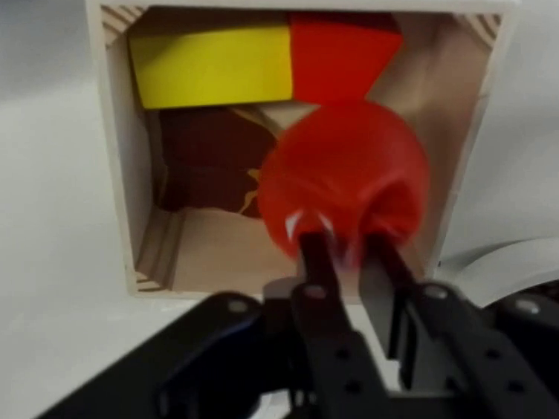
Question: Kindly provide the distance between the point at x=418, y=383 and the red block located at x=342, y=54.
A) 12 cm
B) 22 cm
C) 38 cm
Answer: A

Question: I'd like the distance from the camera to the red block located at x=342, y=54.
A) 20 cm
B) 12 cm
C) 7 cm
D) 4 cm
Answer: A

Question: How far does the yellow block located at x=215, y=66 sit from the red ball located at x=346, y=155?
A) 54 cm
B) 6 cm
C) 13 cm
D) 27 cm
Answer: B

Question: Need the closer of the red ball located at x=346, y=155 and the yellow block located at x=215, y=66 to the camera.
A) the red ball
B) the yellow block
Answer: A

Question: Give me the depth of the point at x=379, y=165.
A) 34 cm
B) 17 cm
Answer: B

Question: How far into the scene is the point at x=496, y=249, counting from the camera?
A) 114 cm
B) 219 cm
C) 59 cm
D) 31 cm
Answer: D

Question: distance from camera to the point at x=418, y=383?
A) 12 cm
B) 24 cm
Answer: A

